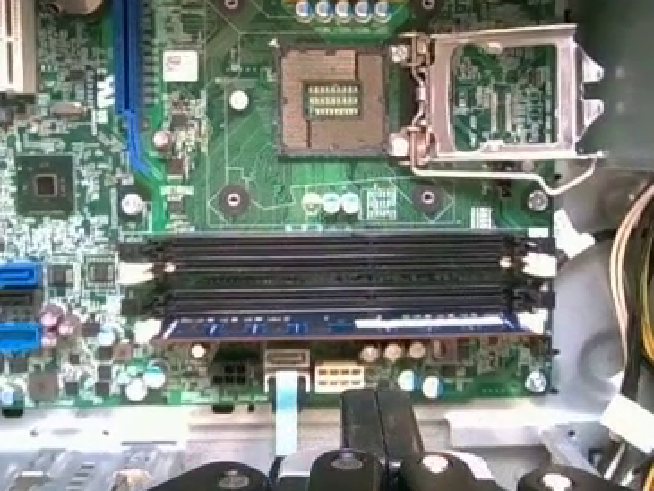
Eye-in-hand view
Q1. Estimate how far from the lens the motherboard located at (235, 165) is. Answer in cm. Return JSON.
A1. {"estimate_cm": 27.1}

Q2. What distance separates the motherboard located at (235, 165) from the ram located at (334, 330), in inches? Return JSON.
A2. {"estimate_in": 2.9}

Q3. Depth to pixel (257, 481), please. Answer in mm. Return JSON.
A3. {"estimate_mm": 111}

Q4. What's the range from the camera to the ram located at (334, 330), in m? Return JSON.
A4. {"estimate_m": 0.256}

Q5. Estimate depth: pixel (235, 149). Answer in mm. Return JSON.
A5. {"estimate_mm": 270}

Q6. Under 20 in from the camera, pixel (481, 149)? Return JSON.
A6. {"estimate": true}

